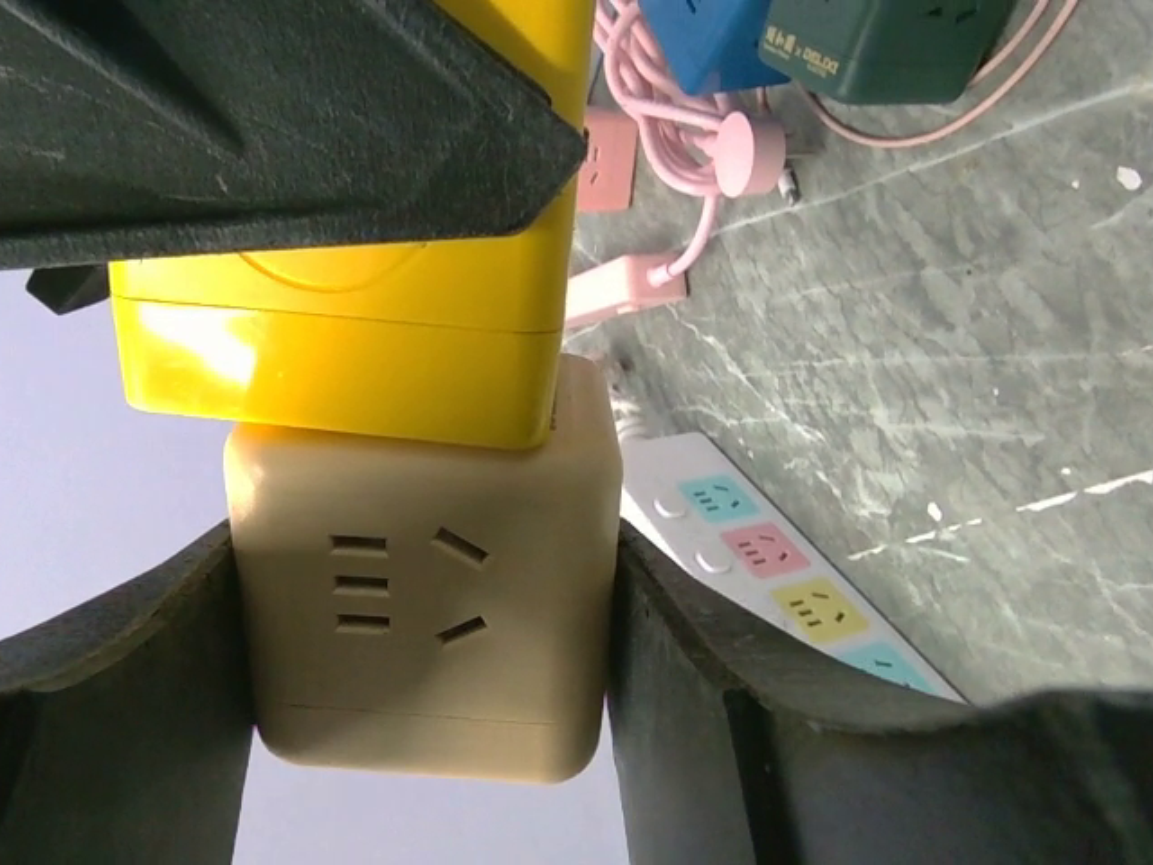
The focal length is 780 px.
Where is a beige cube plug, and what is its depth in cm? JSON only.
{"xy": [427, 550], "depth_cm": 10.8}
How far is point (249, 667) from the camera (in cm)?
12.0
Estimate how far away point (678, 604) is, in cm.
9.8
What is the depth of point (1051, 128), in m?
0.251
